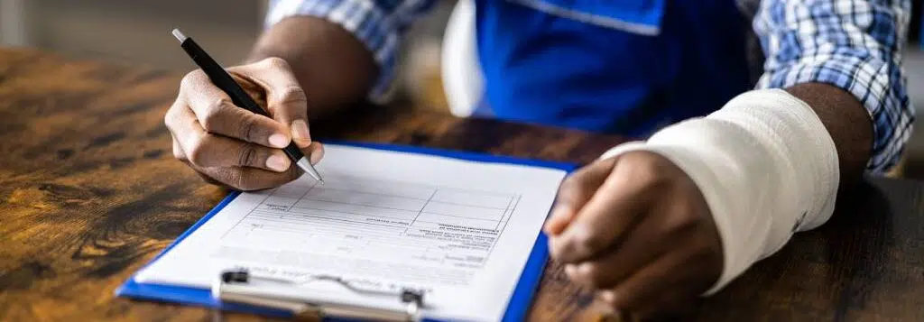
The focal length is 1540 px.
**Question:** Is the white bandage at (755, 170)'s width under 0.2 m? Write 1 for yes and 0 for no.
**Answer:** 1

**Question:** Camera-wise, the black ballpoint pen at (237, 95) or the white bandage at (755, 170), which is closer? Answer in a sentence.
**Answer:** The closer one is the white bandage.

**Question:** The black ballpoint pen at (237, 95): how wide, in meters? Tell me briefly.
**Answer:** The black ballpoint pen at (237, 95): about 0.010 m.

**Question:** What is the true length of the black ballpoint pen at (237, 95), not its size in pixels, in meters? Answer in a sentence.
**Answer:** It comes to about 0.137 m.

